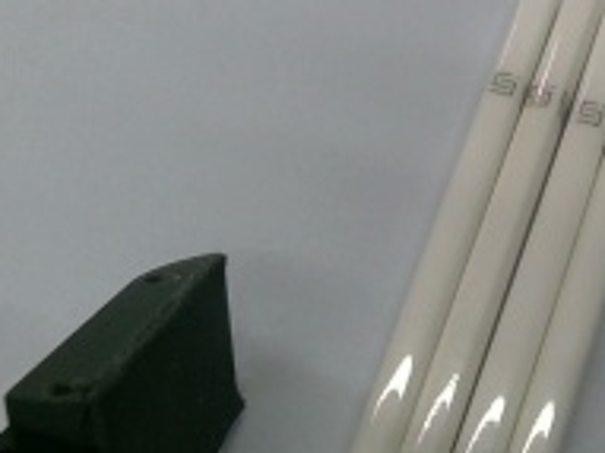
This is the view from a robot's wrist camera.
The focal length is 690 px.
Say the depth of point 55,55. [cm] Reply in plain English. -> 14.8cm from the camera.
how far away is point 584,147 from the camera in this shot
[cm] Reply in plain English. -> The depth is 11.0cm.
For the log: distance between point 87,68 and point 229,251 (cm)? Reply in plain English. -> Roughly 5.2cm.
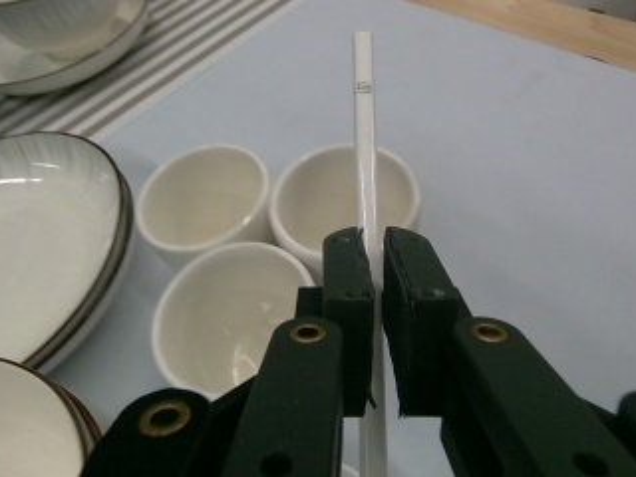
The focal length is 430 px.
Say the depth of point 239,195. [cm] Reply in plain English. -> 22.8cm from the camera.
how far away is point 205,205 from the camera in this shot
[cm] Reply in plain English. -> The depth is 23.0cm.
For the log: distance between point 322,173 and point 239,195 (cm)? Reply in plain English. -> Roughly 5.1cm.
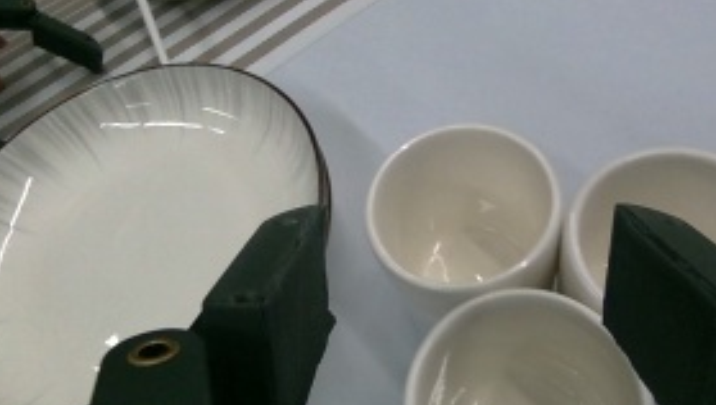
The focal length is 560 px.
Say the depth of point 345,219. [cm] Reply in plain English. -> 26.3cm from the camera.
how far away is point 501,73 from the camera in this shot
[cm] Reply in plain English. -> The depth is 28.6cm.
For the log: distance between point 465,73 and point 704,62 (cm)? Reply in plain English. -> Roughly 11.8cm.
